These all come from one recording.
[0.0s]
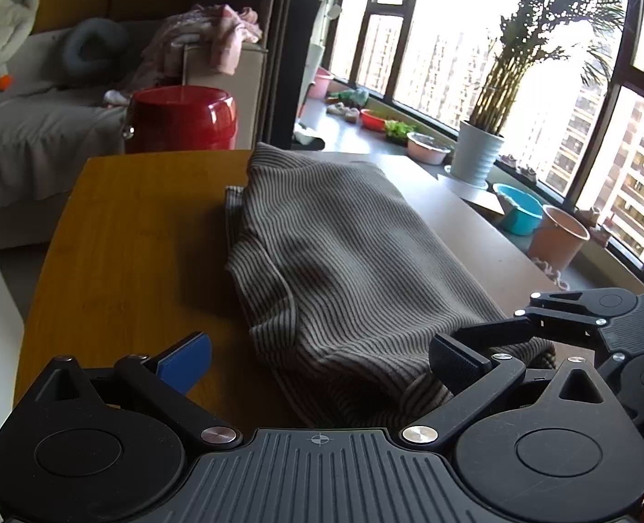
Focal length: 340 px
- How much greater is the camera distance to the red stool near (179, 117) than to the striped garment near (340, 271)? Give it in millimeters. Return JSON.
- {"estimate_mm": 340}
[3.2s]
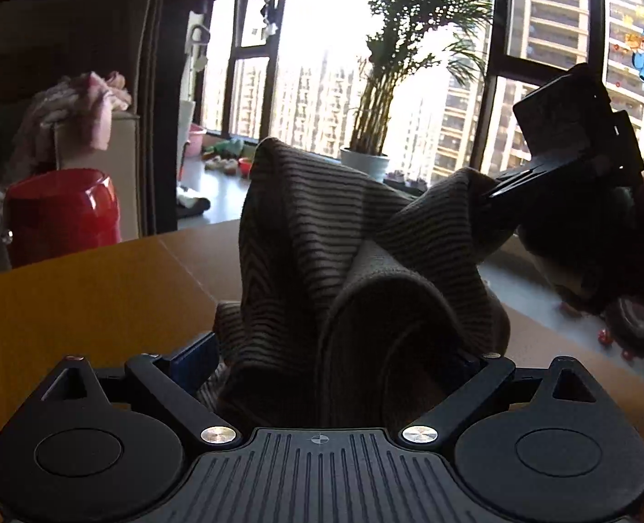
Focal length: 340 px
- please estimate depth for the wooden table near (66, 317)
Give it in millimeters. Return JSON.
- {"estimate_mm": 239}
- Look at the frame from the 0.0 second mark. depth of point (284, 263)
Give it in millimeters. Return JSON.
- {"estimate_mm": 252}
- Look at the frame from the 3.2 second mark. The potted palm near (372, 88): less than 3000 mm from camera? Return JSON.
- {"estimate": true}
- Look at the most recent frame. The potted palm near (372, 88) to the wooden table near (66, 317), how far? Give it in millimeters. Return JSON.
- {"estimate_mm": 2100}
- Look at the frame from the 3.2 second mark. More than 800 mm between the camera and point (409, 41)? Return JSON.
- {"estimate": true}
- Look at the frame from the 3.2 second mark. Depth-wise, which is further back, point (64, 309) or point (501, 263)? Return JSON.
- {"estimate": "point (501, 263)"}
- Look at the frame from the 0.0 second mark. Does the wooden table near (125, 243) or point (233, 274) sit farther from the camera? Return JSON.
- {"estimate": "wooden table near (125, 243)"}
